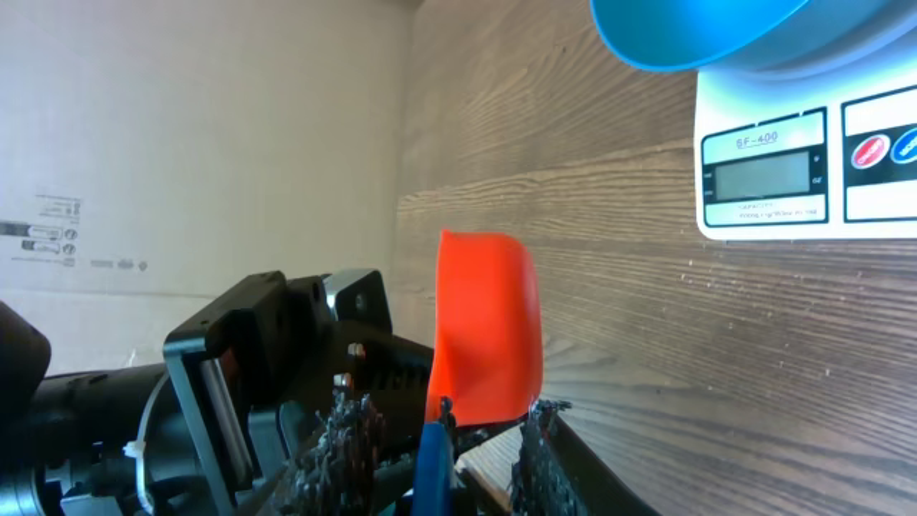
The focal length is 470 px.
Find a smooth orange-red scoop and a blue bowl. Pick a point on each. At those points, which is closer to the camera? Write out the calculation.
Smooth orange-red scoop: at (485, 373), depth: about 13.0 cm
Blue bowl: at (666, 35), depth: about 24.8 cm
Depths: 13.0 < 24.8
Answer: smooth orange-red scoop
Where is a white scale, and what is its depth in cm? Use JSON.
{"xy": [807, 141], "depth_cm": 23.0}
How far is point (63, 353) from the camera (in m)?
0.72
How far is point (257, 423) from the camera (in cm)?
13.4
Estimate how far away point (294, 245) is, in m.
0.86
